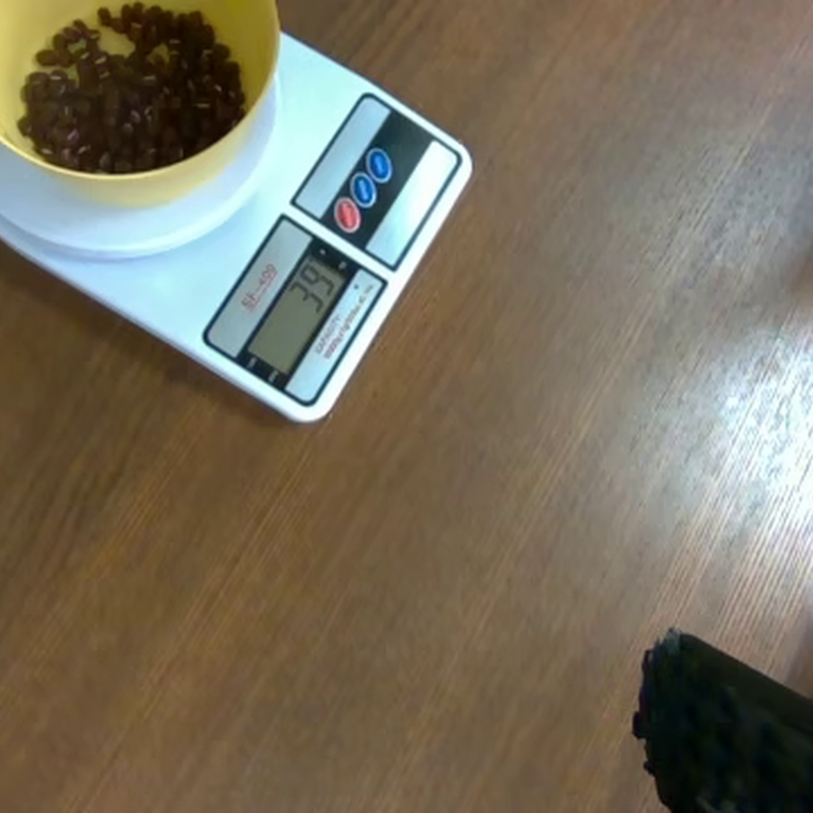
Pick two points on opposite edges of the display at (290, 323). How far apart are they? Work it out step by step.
Actual size: about 5.0 cm
Opposite edges: (267, 360), (328, 268)
Size in pixels = sqrt((328 - 267)^2 + (360 - 268)^2) = 110 px
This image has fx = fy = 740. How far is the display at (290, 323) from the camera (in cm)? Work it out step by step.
Depth = focal length * actual size / size in pixels = 740 * 5.0 / 110 = 33.6 cm
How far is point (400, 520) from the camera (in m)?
0.32
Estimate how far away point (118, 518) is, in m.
0.31
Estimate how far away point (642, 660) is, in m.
0.32
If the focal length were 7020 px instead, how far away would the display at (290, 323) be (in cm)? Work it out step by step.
Depth = focal length * actual size / size in pixels = 7020 * 5.0 / 110 = 319.1 cm
